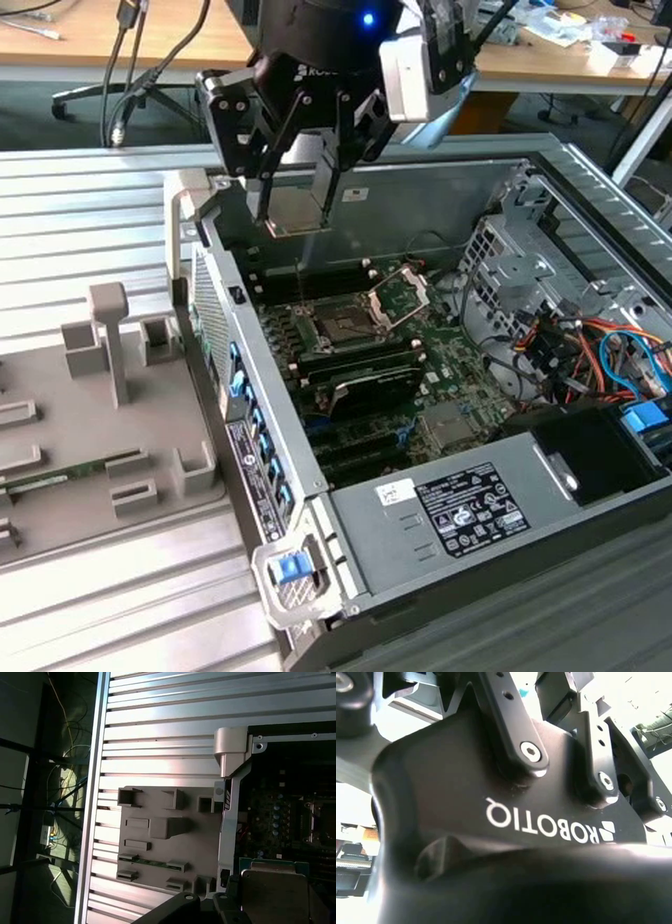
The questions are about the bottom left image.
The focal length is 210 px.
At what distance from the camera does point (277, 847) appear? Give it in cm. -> 30.3
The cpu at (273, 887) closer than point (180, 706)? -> Yes.
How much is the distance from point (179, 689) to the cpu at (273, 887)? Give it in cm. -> 40.5
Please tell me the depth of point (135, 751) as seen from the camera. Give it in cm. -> 44.0
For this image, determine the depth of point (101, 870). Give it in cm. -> 44.9
